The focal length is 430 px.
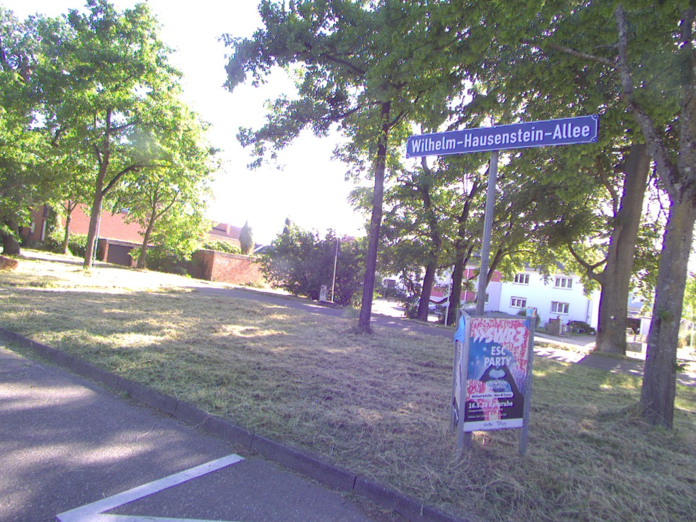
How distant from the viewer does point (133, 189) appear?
28194mm

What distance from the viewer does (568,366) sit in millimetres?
9983

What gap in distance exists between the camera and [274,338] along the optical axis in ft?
26.4

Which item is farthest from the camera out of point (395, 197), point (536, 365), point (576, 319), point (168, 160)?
point (576, 319)

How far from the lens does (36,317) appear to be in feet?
22.4

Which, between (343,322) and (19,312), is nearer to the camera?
(19,312)

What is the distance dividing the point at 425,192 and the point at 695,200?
19295 millimetres

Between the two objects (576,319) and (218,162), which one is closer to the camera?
(218,162)

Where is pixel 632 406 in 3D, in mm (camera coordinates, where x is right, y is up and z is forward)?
(4012, -1980, 6174)

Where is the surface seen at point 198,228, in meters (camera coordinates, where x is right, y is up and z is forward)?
(-10.08, 2.08, 28.60)

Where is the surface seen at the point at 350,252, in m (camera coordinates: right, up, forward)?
(0.12, 0.48, 25.64)

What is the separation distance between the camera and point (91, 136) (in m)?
15.6

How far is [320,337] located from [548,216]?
1222 cm

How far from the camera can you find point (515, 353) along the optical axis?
355 centimetres

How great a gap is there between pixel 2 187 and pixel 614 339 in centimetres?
2533

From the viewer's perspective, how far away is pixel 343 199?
24.5m

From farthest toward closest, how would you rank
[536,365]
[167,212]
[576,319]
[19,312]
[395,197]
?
1. [576,319]
2. [167,212]
3. [395,197]
4. [19,312]
5. [536,365]

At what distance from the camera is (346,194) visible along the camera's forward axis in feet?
79.6

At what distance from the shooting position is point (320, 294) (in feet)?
73.8

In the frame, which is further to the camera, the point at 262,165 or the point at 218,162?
the point at 218,162

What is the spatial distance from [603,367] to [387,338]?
19.0 ft

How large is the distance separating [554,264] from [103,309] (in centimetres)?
2055

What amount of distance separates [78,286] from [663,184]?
14.8 m
